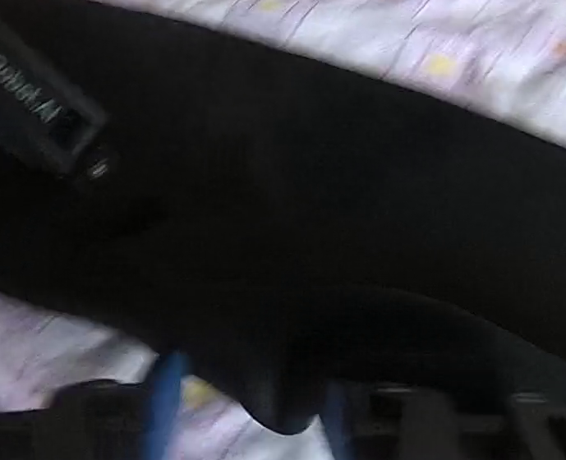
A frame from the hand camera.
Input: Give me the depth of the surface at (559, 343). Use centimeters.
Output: 18.3 cm
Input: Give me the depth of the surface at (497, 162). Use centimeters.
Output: 22.1 cm
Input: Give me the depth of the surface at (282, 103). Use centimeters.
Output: 24.8 cm
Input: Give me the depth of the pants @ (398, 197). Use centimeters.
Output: 21.8 cm
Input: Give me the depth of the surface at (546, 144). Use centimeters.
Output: 22.2 cm
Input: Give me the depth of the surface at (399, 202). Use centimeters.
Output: 21.7 cm
